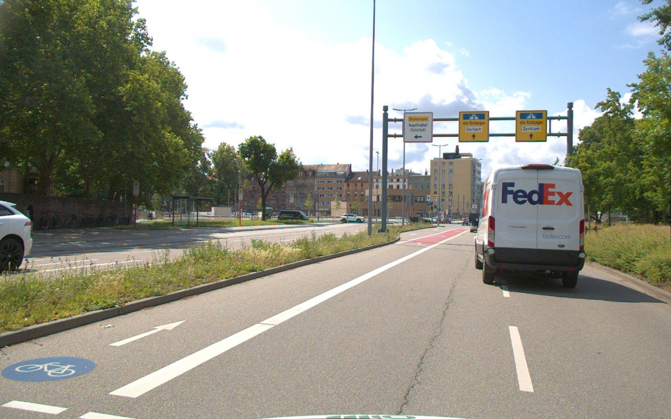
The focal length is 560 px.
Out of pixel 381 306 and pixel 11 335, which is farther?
pixel 381 306

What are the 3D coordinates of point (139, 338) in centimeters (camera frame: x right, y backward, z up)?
(-222, -622, -140)

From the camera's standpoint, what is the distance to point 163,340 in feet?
20.4

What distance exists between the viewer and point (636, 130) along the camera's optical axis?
12691mm

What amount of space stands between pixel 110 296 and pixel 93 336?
5.95 feet

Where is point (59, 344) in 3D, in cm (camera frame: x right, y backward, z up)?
(-290, -581, -135)

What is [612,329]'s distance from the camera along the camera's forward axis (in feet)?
25.0

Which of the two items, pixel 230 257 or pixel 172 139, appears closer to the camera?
pixel 230 257

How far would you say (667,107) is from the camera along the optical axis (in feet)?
39.5

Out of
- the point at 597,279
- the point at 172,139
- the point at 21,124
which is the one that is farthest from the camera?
the point at 172,139

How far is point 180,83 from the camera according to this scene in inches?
2349

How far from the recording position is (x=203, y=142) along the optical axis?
225 feet

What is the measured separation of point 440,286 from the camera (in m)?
11.6

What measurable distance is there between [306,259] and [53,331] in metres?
9.03

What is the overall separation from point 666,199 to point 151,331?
53.3 m

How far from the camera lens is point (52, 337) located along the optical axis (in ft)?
20.0

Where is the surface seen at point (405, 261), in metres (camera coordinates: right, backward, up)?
(1.98, -17.16, -1.61)

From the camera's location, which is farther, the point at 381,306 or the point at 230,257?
the point at 230,257

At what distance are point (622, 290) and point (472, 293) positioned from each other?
11.7 ft

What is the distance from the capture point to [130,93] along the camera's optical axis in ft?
111

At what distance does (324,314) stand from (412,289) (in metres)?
3.24

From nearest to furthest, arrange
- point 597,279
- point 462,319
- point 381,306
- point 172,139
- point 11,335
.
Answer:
point 11,335 → point 462,319 → point 381,306 → point 597,279 → point 172,139

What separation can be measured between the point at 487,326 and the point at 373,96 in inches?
905
